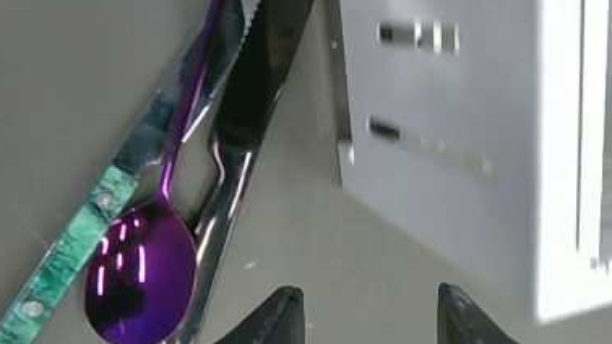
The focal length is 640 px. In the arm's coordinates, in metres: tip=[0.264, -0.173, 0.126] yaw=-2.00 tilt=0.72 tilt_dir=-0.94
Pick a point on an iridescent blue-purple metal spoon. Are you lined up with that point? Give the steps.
Iridescent blue-purple metal spoon: pixel (140, 275)
Where the gripper would land if lowered straight down: (258, 200)
Offset right in the picture ~ -0.047 m
Offset up in the picture ~ -0.018 m
Picture right, in the arm's axes = (cos(yaw), sin(yaw)) = (cos(-2.00), sin(-2.00)) = (-0.416, -0.909)
Picture up, in the arm's axes = (-sin(yaw), cos(yaw)) = (0.909, -0.416)
Move = offset right * picture right + offset up * picture up = -0.047 * (-0.416, -0.909) + (-0.018) * (0.909, -0.416) = (0.003, 0.050) m
New position = tip + move = (0.264, -0.173) + (0.003, 0.050) = (0.267, -0.123) m
Distance to move = sqrt(0.003**2 + 0.050**2) = 0.050 m
Lined up (within 0.02 m)? 0.050 >= 0.02, so no
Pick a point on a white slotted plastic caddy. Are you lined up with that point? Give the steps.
White slotted plastic caddy: pixel (606, 26)
Where the gripper would land if lowered straight down: (258, 200)
Offset right in the picture ~ 0.045 m
Offset up in the picture ~ 0.061 m
Picture right, in the arm's axes = (cos(yaw), sin(yaw)) = (cos(-2.00), sin(-2.00)) = (-0.416, -0.909)
Picture up, in the arm's axes = (-sin(yaw), cos(yaw)) = (0.909, -0.416)
Move = offset right * picture right + offset up * picture up = 0.045 * (-0.416, -0.909) + 0.061 * (0.909, -0.416) = (0.037, -0.066) m
New position = tip + move = (0.264, -0.173) + (0.037, -0.066) = (0.301, -0.239) m
Distance to move = sqrt(0.037**2 + (-0.066)**2) = 0.076 m
Lined up (within 0.02 m)? 0.076 >= 0.02, so no
